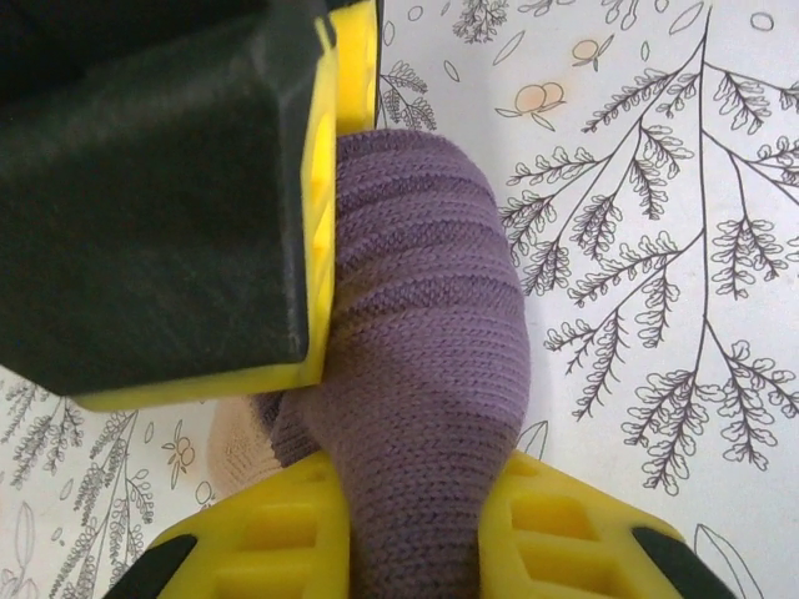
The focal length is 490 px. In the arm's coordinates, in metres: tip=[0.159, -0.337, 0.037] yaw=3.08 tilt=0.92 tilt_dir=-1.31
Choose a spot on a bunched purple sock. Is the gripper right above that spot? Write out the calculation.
Bunched purple sock: at (426, 311)
Going straight down, the gripper lands at: (413, 478)
Offset right in the picture: about 0.014 m
Offset up in the picture: about 0.023 m
Picture right, in the arm's axes = (cos(yaw), sin(yaw)) = (cos(3.08), sin(3.08)) = (-0.998, 0.062)
Picture up, in the arm's axes = (-sin(yaw), cos(yaw)) = (-0.062, -0.998)
Move = offset right * picture right + offset up * picture up = 0.014 * (-0.998, 0.062) + 0.023 * (-0.062, -0.998) = (-0.015, -0.022) m
Target = tip + move = (0.159, -0.337) + (-0.015, -0.022) = (0.144, -0.359) m
Length of the move = sqrt((-0.015)^2 + (-0.022)^2) = 0.027 m
Lined up (within 0.02 m)? 0.027 >= 0.02, so no
